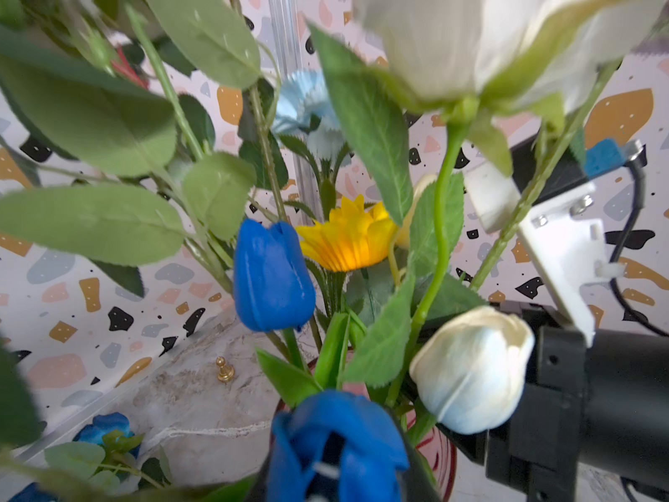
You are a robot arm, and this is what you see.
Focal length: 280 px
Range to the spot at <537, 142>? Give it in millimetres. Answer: 116
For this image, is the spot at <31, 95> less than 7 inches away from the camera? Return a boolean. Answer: true
